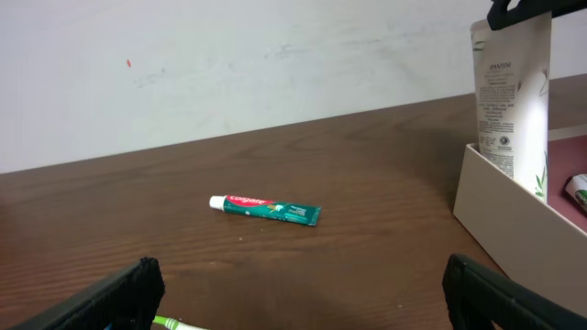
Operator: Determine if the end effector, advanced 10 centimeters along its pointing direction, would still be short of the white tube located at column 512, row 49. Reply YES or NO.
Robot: YES
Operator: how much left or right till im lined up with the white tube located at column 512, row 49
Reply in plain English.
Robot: 16 centimeters right or so.
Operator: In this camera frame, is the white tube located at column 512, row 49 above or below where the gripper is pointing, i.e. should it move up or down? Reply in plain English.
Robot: Up, in the camera frame.
